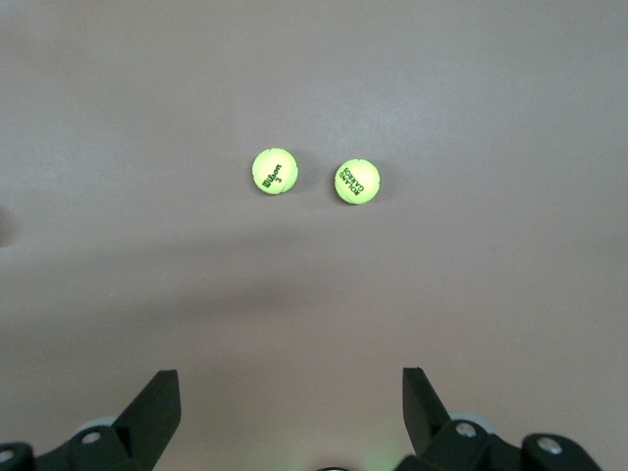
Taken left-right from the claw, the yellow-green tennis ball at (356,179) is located 2.9 in right.
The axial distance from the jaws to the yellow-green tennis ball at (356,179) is 15.8 in.
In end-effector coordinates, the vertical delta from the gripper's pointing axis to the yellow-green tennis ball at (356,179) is 3.9 in up.
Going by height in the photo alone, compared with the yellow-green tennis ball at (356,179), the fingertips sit lower.
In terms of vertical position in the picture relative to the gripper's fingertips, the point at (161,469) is further down.
